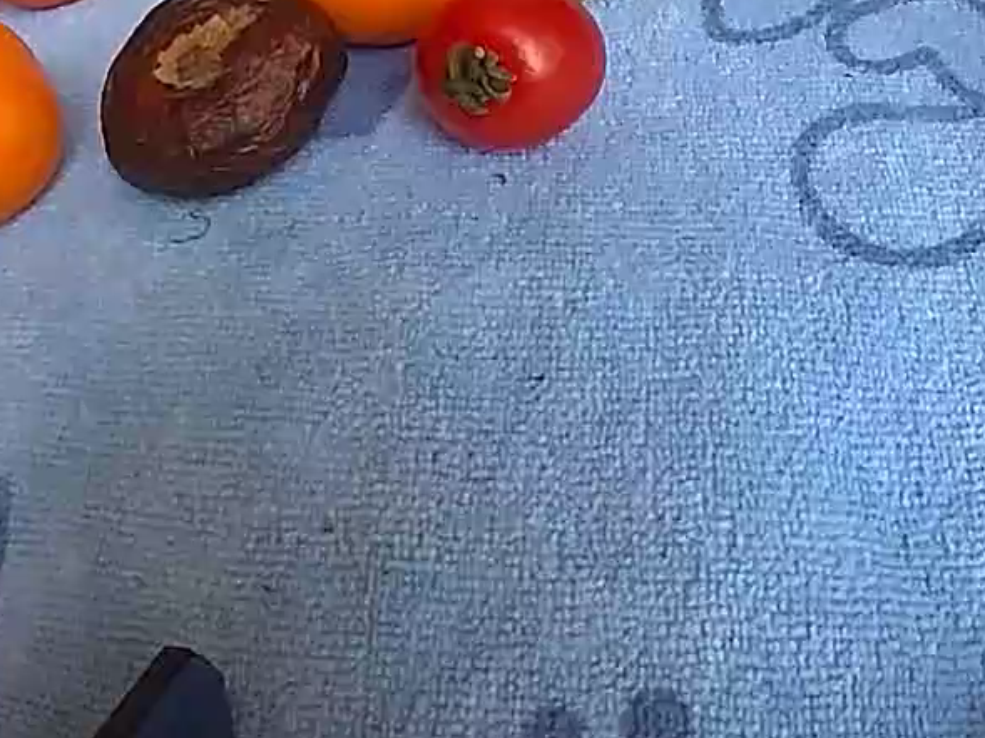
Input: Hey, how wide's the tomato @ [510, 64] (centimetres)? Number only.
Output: 2.7
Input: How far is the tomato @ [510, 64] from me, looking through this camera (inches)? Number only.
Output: 5.6
